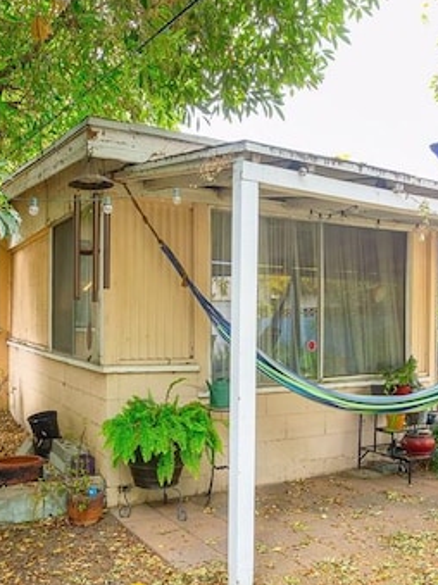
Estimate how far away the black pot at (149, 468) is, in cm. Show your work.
Edges: (129, 469), (182, 469)
Real span ≈ 35.6 cm
Apparent span = 182 − 129 = 53 px
Focal length ≈ 610 px
Distance = focal length × real span ÷ apparent span = 610 × 35.6 ÷ 53 = 409.7 cm
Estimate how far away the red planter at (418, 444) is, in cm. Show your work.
Edges: (401, 444), (435, 444)
Real span ≈ 28.8 cm
Apparent span = 435 − 401 = 34 px
Distance = focal length × real span ÷ apparent span = 610 × 28.8 ÷ 34 = 516.7 cm
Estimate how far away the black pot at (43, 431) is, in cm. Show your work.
Edges: (44, 410), (44, 458)
Real span ≈ 40.4 cm
Apparent span = 458 − 410 = 48 px
Distance = focal length × real span ÷ apparent span = 610 × 40.4 ÷ 48 = 513.4 cm
